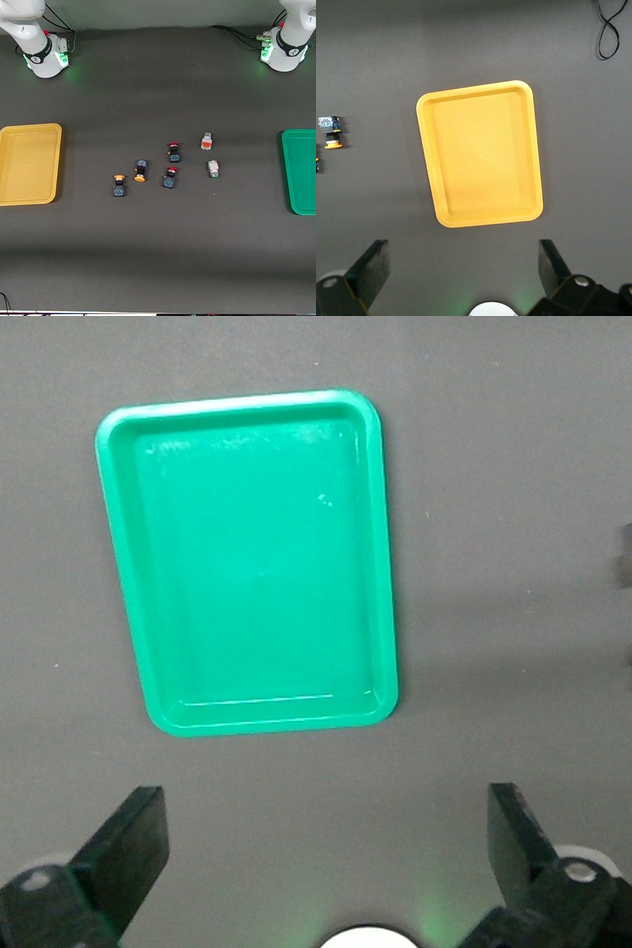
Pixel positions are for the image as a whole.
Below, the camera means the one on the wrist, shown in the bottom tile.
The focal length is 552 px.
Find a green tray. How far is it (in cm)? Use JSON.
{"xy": [247, 559], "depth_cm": 55.9}
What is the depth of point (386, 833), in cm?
64.8
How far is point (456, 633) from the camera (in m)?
0.581
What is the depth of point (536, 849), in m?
0.116
